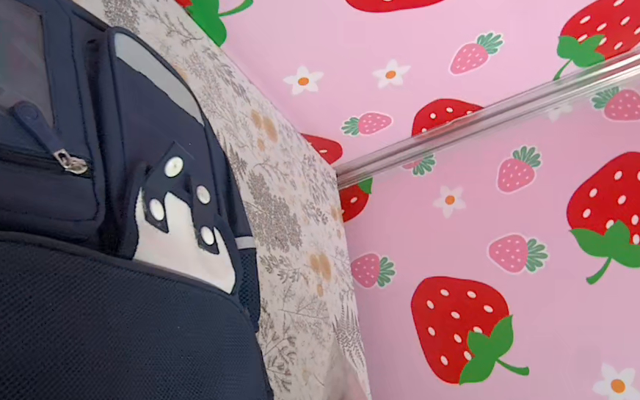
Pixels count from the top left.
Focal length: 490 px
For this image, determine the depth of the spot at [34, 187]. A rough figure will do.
It's roughly 257 mm from the lens.
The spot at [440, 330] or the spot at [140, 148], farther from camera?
The spot at [440, 330] is the farther one.
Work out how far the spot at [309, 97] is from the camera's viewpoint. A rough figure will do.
The camera is 850 mm from the spot at [309, 97].
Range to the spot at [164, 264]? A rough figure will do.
322 mm.
